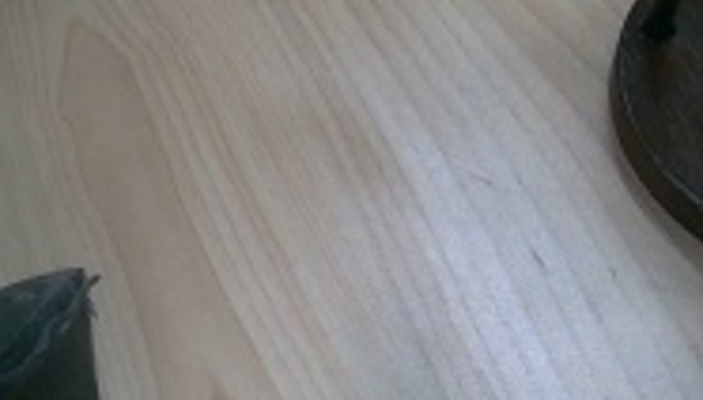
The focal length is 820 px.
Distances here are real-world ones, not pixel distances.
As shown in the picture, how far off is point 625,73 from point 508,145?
33 millimetres

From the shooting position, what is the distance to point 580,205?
0.649 ft

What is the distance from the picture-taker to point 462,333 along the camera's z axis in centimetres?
18.2

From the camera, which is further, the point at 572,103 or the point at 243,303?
the point at 572,103

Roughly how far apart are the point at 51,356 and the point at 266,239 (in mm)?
125

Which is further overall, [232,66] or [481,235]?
[232,66]

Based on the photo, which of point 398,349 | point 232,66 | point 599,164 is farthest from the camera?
point 232,66

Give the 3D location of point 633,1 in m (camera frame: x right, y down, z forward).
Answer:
(0.077, -0.054, 0.232)

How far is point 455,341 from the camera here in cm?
18.1

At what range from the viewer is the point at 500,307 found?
185mm

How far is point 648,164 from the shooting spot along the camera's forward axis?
0.19 m

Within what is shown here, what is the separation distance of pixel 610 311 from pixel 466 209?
0.04 meters

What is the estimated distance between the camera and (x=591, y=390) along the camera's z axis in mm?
173

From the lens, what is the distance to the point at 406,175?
207 mm

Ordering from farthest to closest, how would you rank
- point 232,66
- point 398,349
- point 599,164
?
point 232,66, point 599,164, point 398,349

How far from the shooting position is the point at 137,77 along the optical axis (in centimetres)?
23.2

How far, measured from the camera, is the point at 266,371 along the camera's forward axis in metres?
0.18

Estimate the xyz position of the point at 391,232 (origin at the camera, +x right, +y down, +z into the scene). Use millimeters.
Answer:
(10, 8, 198)

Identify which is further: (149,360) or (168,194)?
(168,194)

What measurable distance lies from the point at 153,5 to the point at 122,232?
7.8cm

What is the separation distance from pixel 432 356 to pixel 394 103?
0.236 ft

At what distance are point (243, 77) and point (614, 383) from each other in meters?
0.12

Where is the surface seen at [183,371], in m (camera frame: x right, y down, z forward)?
(-0.038, 0.039, 0.182)
